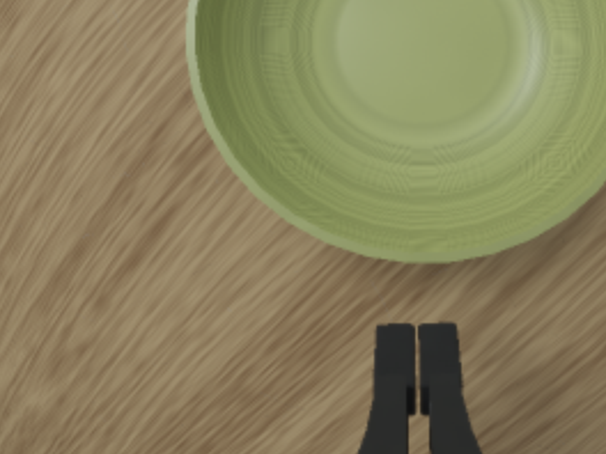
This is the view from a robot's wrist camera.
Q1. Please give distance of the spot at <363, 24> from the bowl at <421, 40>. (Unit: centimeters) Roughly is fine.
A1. 2 centimetres

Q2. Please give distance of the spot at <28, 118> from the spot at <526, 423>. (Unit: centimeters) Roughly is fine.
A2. 26 centimetres

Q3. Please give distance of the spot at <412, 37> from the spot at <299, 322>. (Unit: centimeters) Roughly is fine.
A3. 12 centimetres

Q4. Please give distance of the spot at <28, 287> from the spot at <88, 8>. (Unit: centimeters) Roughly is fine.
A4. 13 centimetres

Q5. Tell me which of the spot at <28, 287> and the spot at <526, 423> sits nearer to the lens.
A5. the spot at <526, 423>

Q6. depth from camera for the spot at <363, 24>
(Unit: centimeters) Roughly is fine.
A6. 16 centimetres

